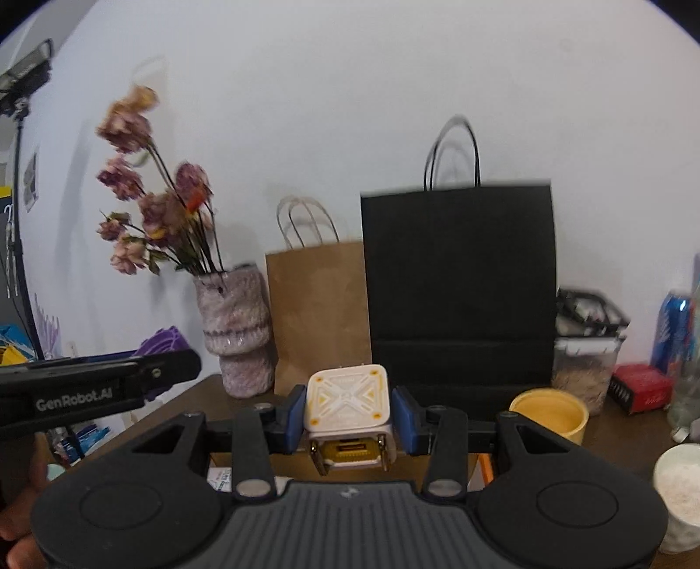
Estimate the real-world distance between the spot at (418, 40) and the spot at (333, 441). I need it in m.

0.592 meters

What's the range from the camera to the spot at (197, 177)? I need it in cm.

39.8 centimeters

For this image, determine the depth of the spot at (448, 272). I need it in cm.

39.5 centimeters

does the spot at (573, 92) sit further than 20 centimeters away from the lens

yes

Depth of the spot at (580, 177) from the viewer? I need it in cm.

37.9 centimeters

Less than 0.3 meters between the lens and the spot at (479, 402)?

no

